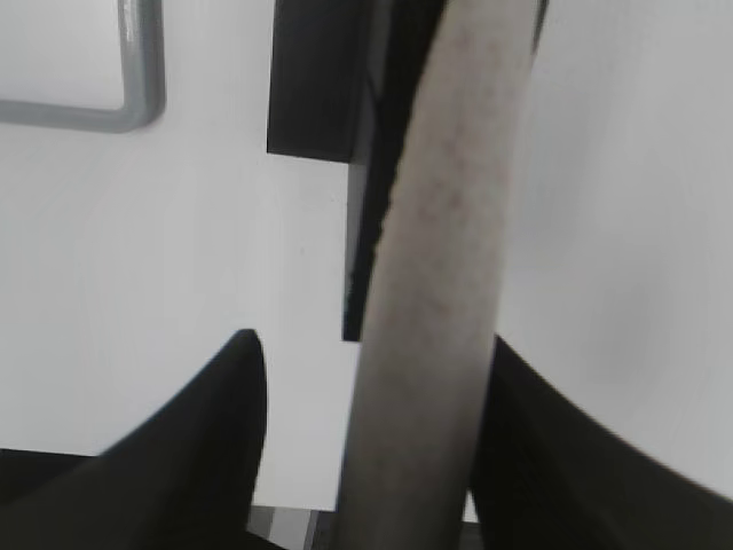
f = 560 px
the black stand at pixel column 316, row 79 z distance from camera ... 0.19 m
more distant: pixel column 132, row 237 or pixel column 473, row 398 ... pixel column 132, row 237
pixel column 226, row 366 distance from pixel column 173, row 364 ... 0.16 m
depth of pixel column 252, row 235 ... 0.22 m
camera-to-pixel column 176, row 492 distance ... 0.07 m
measured depth of pixel column 173, row 364 ... 0.25 m
